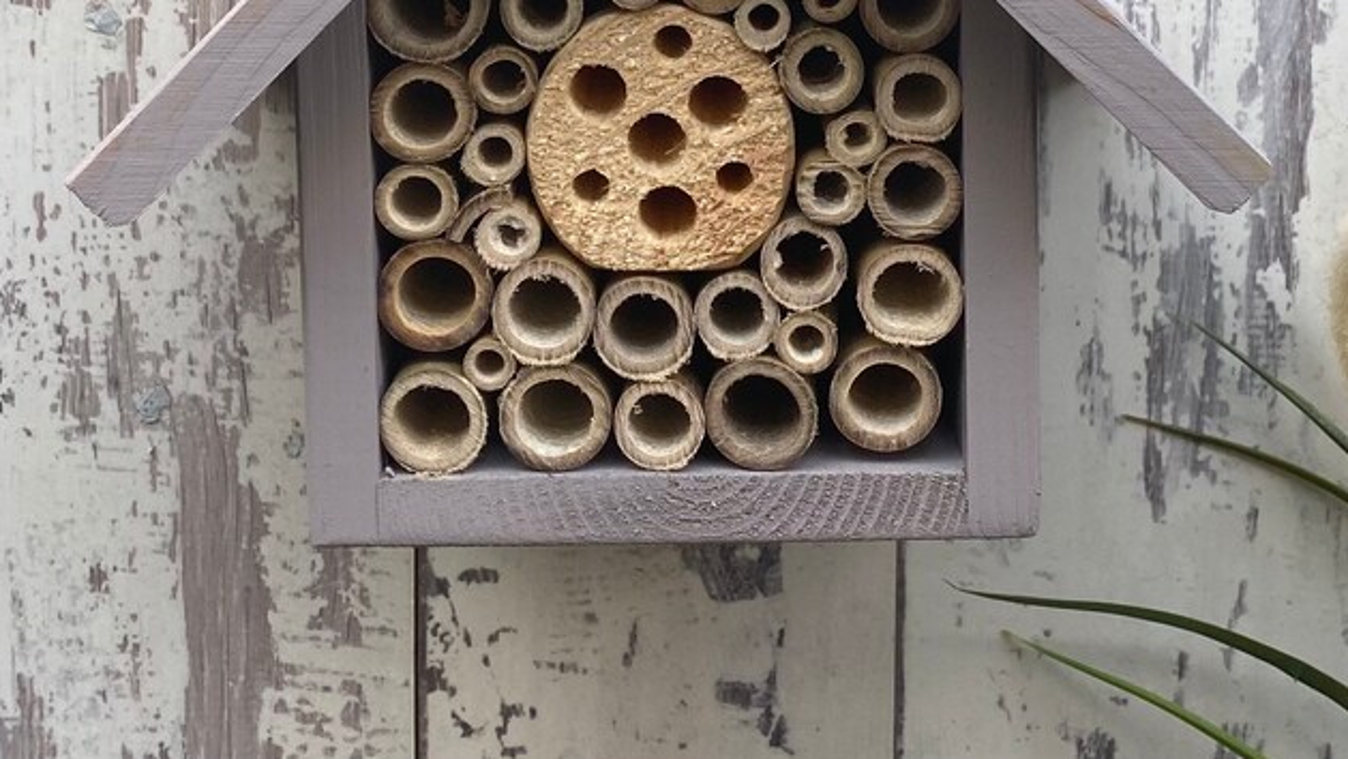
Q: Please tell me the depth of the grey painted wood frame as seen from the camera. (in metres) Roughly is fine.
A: Roughly 0.39 metres
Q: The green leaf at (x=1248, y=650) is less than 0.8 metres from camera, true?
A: Yes
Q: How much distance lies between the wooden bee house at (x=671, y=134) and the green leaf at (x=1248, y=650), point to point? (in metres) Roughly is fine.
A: Roughly 0.15 metres
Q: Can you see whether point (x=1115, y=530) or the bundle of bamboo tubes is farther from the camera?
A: Point (x=1115, y=530)
